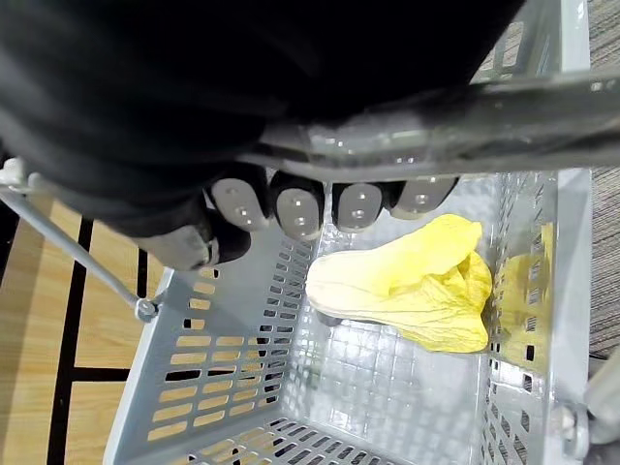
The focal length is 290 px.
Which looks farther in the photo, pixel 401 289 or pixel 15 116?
pixel 401 289

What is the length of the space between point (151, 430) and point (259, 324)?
12.3cm

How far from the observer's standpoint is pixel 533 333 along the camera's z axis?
0.449 ft

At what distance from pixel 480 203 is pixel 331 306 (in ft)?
0.620

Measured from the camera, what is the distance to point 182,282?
0.230 meters

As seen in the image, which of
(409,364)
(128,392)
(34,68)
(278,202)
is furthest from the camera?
(409,364)

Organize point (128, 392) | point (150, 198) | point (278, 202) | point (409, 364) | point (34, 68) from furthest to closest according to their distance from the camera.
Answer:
point (409, 364)
point (128, 392)
point (278, 202)
point (150, 198)
point (34, 68)

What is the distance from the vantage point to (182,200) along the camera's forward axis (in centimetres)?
7.2

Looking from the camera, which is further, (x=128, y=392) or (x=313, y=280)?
(x=313, y=280)

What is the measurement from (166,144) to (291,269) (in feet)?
0.955

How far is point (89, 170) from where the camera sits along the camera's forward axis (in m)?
0.053

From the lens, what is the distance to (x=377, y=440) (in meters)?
0.295

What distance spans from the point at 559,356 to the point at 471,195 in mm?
239

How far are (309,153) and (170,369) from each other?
229mm

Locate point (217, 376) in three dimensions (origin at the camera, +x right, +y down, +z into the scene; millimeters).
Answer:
(-80, 125, 276)

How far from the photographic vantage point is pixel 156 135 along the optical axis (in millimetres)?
52

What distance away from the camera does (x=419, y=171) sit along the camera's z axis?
62 mm

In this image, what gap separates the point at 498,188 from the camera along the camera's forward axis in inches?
11.75

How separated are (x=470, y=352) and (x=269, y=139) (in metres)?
0.272

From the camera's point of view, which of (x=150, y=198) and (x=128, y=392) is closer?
(x=150, y=198)

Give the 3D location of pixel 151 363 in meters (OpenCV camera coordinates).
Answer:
(-0.111, 0.089, 0.216)

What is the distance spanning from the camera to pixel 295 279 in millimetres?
350

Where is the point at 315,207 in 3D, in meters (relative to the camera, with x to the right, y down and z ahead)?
(0.004, -0.011, 0.092)
